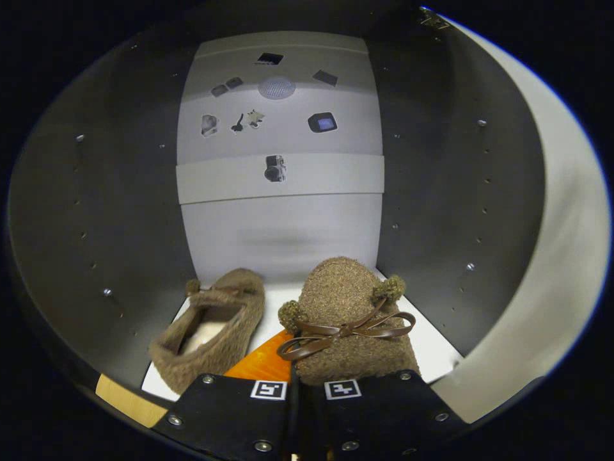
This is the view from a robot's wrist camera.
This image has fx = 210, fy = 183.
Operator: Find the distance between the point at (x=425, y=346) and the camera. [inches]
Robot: 7.1 inches
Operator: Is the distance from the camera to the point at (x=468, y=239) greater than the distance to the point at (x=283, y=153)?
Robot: no
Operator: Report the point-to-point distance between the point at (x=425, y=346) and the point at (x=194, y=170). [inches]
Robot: 16.9 inches
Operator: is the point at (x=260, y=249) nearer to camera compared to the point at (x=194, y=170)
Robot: no
